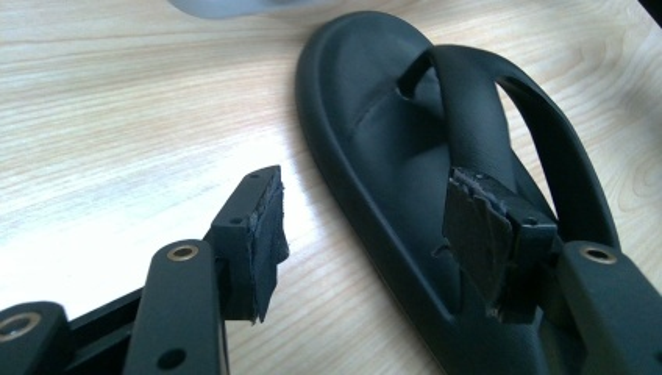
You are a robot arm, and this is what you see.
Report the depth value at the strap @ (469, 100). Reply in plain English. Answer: The camera is 14.5 centimeters from the strap @ (469, 100).
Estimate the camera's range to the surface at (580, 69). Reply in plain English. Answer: About 30.8 centimeters from the camera.
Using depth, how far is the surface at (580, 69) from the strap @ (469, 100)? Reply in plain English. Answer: approx 24.6 centimeters
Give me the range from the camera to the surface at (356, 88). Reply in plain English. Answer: 18.2 centimeters from the camera.
